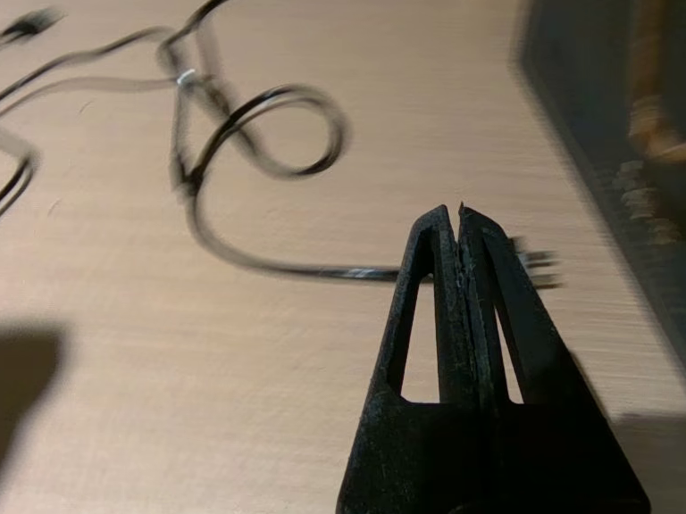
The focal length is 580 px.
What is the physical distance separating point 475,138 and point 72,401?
24.9 cm

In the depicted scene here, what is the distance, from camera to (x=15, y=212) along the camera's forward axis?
33.8cm

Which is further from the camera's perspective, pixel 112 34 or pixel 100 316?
pixel 112 34

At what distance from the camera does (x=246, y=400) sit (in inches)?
10.32

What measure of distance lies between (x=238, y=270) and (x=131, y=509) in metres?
0.116

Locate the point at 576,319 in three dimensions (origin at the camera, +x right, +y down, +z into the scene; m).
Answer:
(0.113, 0.030, 0.271)

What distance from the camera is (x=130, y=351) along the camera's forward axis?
0.926 feet

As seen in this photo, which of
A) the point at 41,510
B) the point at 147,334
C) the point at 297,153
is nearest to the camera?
the point at 41,510

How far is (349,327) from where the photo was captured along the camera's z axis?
0.278m

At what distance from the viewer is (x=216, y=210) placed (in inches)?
12.82

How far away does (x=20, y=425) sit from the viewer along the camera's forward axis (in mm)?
267

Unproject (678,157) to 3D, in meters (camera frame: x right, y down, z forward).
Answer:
(0.104, -0.031, 0.169)

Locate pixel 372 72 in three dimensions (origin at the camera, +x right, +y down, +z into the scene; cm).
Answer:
(2.0, -12.2, 38.1)

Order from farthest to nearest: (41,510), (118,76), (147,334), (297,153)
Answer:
(118,76) > (297,153) > (147,334) > (41,510)

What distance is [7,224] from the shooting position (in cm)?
33.4

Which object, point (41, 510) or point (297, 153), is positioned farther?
point (297, 153)

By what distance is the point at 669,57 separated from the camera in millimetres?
204

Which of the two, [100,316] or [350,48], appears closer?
[100,316]

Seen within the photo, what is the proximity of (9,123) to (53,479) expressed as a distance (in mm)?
234

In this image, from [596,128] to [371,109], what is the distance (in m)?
0.140

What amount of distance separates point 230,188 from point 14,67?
0.197 meters

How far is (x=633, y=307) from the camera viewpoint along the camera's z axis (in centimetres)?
27.1

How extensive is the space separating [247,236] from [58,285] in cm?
9.6
